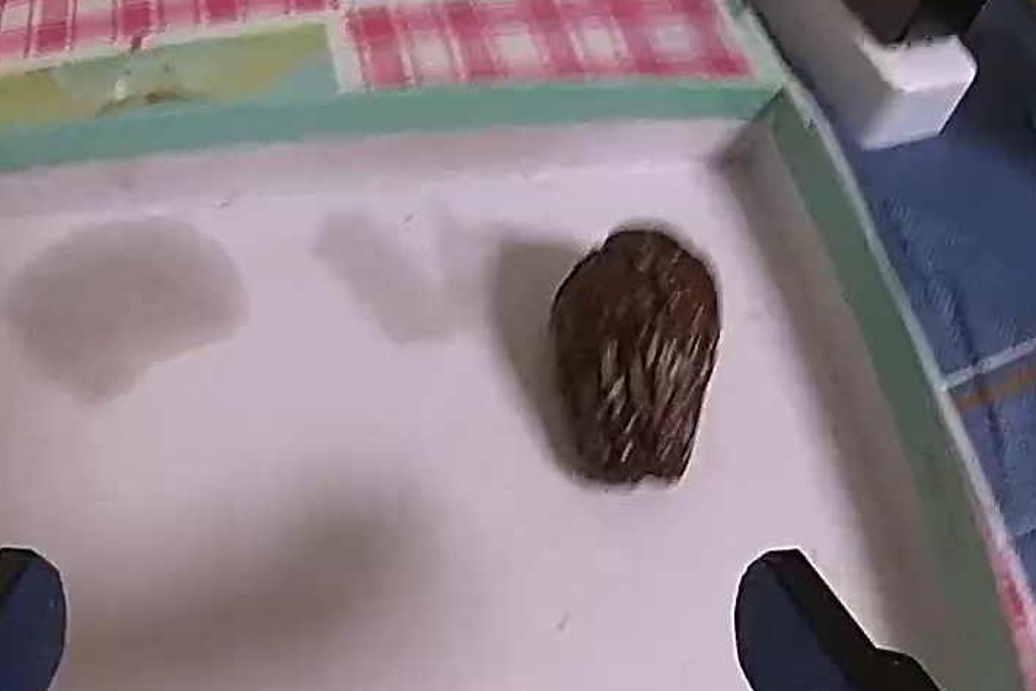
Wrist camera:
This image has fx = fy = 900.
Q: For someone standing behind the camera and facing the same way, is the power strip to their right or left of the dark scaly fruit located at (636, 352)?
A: right
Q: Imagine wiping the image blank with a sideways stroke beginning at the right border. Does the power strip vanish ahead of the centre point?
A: yes
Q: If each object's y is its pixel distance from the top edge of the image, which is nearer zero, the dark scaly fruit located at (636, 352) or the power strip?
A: the power strip
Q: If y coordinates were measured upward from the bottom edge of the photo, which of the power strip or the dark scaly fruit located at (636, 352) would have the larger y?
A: the power strip
